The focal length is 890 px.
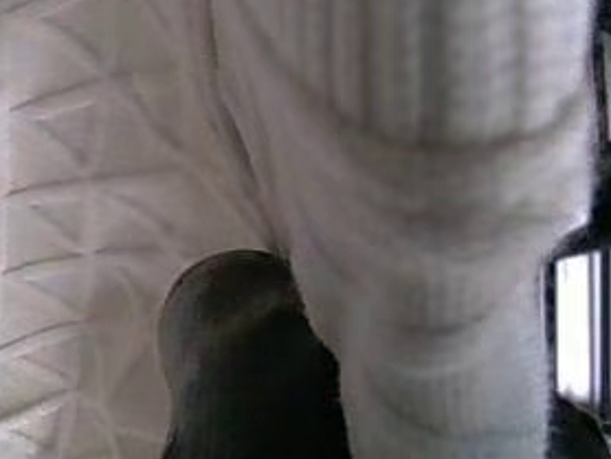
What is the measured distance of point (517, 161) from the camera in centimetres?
6.2

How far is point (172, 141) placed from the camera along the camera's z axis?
0.344ft

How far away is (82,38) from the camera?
0.108 meters

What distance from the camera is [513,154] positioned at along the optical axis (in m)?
0.062

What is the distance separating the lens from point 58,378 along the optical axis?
4.68 inches

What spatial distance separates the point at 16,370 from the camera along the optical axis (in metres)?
0.121

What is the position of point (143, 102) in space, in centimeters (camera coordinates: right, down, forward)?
(-2.0, -1.6, 10.6)

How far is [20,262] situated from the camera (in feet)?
0.385

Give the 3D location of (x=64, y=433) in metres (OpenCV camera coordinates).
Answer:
(-0.033, 0.028, 0.120)

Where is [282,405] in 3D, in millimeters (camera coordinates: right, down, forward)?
(-2, 13, 66)

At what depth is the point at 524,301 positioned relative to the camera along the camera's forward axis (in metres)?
0.063

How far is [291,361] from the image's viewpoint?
6.9 centimetres
